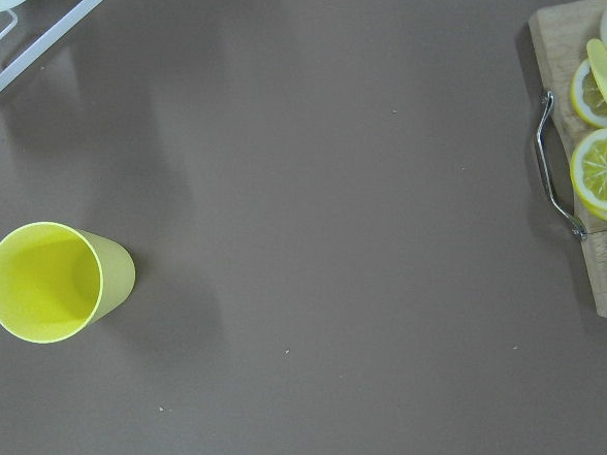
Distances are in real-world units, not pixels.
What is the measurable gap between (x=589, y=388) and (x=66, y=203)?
0.435 m

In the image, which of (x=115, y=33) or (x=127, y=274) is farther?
(x=115, y=33)

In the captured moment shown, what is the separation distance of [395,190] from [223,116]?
0.150 metres

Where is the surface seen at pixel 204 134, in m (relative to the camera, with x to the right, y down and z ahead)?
(-0.079, -0.075, 0.385)

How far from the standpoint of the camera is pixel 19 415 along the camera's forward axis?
14.95 inches

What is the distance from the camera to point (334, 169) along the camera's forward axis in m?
0.381

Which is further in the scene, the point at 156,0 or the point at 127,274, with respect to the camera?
the point at 156,0

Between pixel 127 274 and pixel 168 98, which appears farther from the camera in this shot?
pixel 168 98

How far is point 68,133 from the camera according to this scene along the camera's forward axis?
15.28 inches

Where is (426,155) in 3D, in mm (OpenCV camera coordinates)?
(97, -57, 379)

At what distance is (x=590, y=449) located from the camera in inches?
14.40

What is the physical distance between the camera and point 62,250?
1.185ft

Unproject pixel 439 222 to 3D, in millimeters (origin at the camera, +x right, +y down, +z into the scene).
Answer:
(106, -4, 376)

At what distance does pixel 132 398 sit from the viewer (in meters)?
0.378

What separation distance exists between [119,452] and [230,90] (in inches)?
11.85

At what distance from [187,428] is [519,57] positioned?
392mm

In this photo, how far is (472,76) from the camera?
38.0 centimetres

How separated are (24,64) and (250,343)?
0.291 metres

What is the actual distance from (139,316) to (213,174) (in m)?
0.127

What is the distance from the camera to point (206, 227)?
382mm

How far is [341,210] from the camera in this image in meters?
0.379
